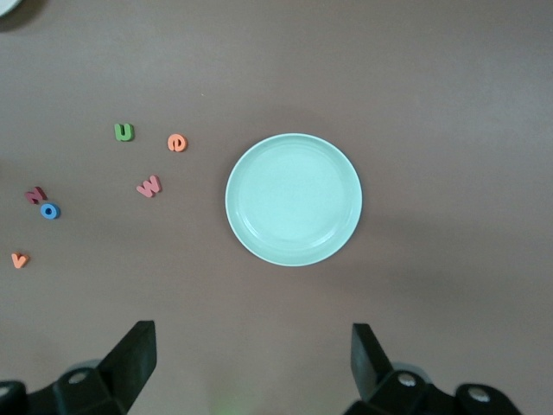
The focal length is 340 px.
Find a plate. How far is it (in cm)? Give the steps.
Position in the image: (295, 198)
Endpoints: (225, 199), (361, 199)
Span in the image = 361 − 225 = 136 px
True span ≈ 19.8 cm
Depth = focal length × true span / span in the image = 340 × 19.8 / 136 = 49.5 cm
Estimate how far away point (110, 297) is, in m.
0.564
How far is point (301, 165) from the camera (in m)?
0.494
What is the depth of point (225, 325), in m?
0.569
